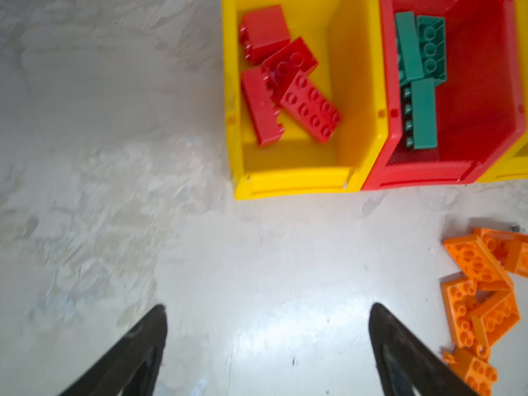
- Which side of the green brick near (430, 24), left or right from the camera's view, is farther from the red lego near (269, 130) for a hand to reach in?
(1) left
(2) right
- (2)
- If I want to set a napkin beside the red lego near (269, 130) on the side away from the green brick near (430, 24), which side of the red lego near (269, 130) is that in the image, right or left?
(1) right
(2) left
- (2)
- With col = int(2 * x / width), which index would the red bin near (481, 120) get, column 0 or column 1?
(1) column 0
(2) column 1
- (2)
